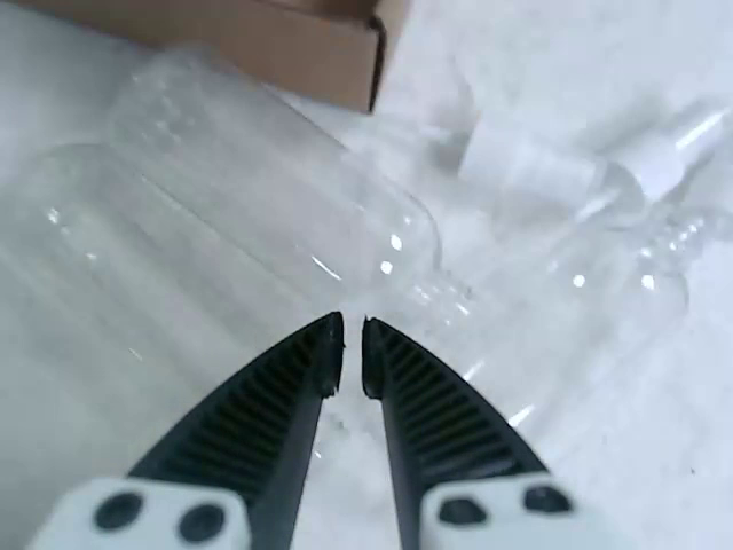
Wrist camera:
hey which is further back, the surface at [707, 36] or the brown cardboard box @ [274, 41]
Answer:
Probably the surface at [707, 36].
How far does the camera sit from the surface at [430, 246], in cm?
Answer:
I'd estimate 18.1 cm.
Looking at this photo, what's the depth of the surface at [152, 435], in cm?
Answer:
It's roughly 16.6 cm from the lens.
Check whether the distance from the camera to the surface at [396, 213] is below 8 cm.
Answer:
Nope
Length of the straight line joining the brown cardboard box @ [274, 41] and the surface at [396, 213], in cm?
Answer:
Straight line: 6.7 cm.
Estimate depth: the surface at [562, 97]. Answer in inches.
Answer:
It's 7.6 in away.
